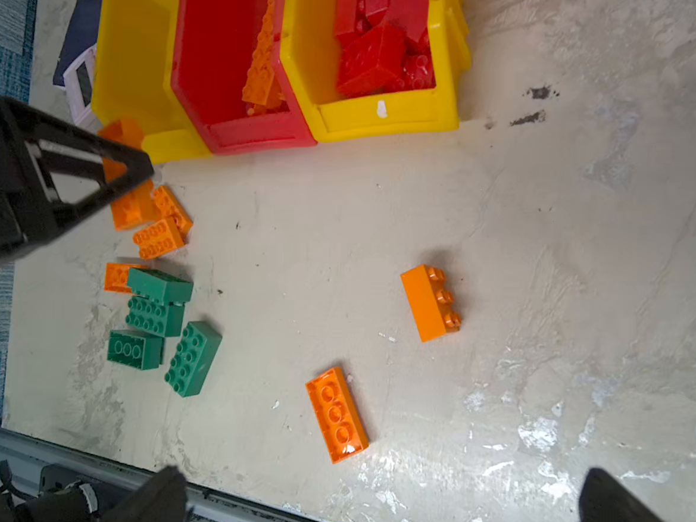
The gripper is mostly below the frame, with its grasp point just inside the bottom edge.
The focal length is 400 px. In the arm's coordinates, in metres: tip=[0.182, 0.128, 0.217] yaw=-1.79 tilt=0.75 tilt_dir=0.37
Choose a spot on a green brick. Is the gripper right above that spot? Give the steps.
Green brick: pixel (200, 339)
Where the gripper would land: (517, 389)
Offset right in the picture ≈ -0.290 m
Offset up in the picture ≈ 0.031 m
Picture right, in the arm's axes = (cos(yaw), sin(yaw)) = (cos(-1.79), sin(-1.79)) = (-0.217, -0.976)
Picture up, in the arm's axes = (-sin(yaw), cos(yaw)) = (0.976, -0.217)
Move = offset right × picture right + offset up × picture up = -0.290 × (-0.217, -0.976) + 0.031 × (0.976, -0.217) = (0.093, 0.276) m
New position = tip + move = (0.182, 0.128) + (0.093, 0.276) = (0.275, 0.404) m
Distance to move = √(0.093² + 0.276²) = 0.291 m
Lined up (within 0.02 m)? 0.291 ≥ 0.02, so no
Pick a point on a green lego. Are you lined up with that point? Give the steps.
Green lego: pixel (153, 284)
Where the gripper would land: (517, 389)
Offset right in the picture ≈ -0.347 m
Offset up in the picture ≈ 0.082 m
Picture right, in the arm's axes = (cos(yaw), sin(yaw)) = (cos(-1.79), sin(-1.79)) = (-0.217, -0.976)
Picture up, in the arm's axes = (-sin(yaw), cos(yaw)) = (0.976, -0.217)
Move = offset right × picture right + offset up × picture up = -0.347 × (-0.217, -0.976) + 0.082 × (0.976, -0.217) = (0.155, 0.321) m
New position = tip + move = (0.182, 0.128) + (0.155, 0.321) = (0.337, 0.449) m
Distance to move = √(0.155² + 0.321²) = 0.356 m
Lined up (within 0.02 m)? 0.356 ≥ 0.02, so no
